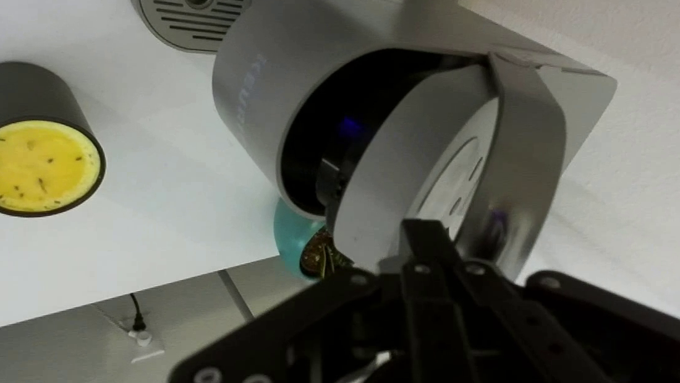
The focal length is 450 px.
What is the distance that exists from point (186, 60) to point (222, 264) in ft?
1.089

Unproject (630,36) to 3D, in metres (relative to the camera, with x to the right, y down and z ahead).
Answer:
(0.371, -0.198, 0.580)

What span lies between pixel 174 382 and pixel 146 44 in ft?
1.352

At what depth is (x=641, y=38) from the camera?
0.570m

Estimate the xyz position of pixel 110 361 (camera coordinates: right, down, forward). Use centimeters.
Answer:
(-51.3, 38.0, 101.3)

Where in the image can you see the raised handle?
(530, 135)

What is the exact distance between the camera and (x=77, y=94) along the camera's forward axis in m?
0.421

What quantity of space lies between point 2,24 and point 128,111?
0.121 metres

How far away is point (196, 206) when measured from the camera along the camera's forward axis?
584 mm

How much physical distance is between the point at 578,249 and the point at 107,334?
1.004 m

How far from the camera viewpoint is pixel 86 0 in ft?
1.244

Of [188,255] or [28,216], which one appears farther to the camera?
[188,255]

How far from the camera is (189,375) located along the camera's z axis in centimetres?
8.5

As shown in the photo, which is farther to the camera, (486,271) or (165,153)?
(165,153)

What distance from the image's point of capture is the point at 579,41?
0.628 m

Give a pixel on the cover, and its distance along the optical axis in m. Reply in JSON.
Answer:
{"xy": [405, 166], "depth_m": 0.197}

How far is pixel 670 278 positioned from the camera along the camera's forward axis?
1.910ft

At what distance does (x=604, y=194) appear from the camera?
0.629m

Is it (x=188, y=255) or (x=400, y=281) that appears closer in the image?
(x=400, y=281)
